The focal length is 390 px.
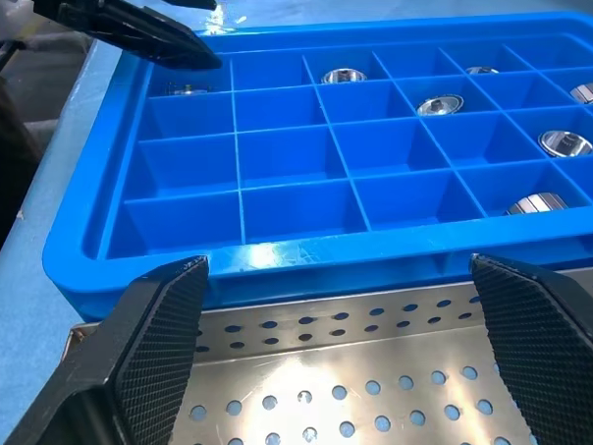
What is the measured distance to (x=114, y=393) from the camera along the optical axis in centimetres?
5.7

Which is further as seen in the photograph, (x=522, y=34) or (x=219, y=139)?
(x=522, y=34)

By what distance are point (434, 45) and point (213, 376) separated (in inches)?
11.50

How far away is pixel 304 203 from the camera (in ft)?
0.675

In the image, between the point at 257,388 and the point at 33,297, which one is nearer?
the point at 257,388

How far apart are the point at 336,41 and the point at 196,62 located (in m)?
0.110

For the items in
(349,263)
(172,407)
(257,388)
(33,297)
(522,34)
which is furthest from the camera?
(522,34)

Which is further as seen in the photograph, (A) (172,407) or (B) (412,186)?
(B) (412,186)

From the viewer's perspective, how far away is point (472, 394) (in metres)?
0.163

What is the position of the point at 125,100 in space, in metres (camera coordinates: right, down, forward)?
(-0.097, -0.069, 0.217)

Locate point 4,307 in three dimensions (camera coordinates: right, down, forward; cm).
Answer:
(-15.3, 4.5, 19.9)

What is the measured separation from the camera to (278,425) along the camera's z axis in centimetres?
15.7

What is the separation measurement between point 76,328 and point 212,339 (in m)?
0.052

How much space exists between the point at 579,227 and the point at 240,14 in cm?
47.4

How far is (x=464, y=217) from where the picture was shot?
7.83 inches

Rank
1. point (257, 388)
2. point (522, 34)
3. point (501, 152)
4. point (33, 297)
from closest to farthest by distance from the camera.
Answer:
1. point (257, 388)
2. point (33, 297)
3. point (501, 152)
4. point (522, 34)

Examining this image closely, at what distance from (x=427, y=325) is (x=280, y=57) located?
0.219 meters

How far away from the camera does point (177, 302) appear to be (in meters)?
0.081

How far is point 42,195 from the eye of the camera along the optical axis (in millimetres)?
259

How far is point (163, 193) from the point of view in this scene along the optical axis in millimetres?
238

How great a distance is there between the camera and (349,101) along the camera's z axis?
0.910ft

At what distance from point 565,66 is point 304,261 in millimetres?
299

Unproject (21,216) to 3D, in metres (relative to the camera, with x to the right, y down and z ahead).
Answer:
(-0.177, -0.004, 0.246)
